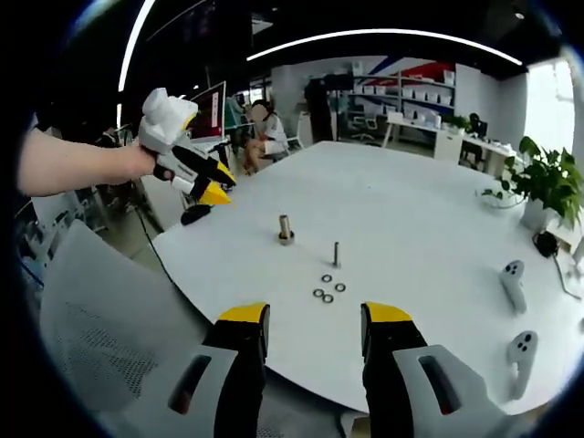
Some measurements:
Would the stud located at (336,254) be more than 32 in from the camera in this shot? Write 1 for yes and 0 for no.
0
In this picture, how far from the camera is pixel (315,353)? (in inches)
That's 9 in.
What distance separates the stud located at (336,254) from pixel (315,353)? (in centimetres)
The distance is about 17 cm.
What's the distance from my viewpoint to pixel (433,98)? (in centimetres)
Pixel (433,98) sits about 325 cm away.
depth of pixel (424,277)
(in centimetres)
I'd say 30 cm.
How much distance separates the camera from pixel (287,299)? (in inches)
Depth: 12 in.
